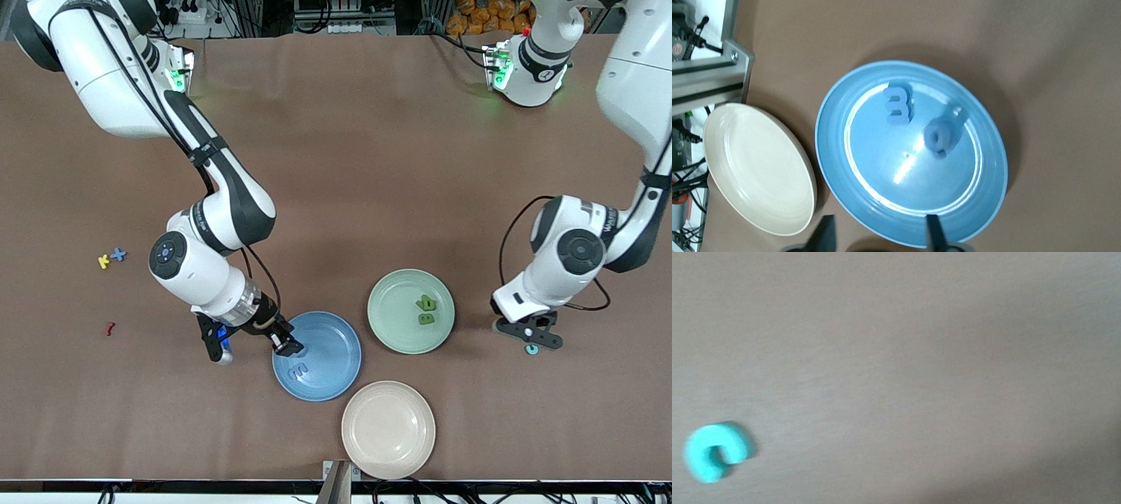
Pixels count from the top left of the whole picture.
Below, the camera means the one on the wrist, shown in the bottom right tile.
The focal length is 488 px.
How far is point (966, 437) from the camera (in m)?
0.201
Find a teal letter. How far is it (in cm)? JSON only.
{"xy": [713, 453], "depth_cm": 20.6}
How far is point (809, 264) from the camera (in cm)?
20.2
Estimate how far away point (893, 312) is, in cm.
20.0
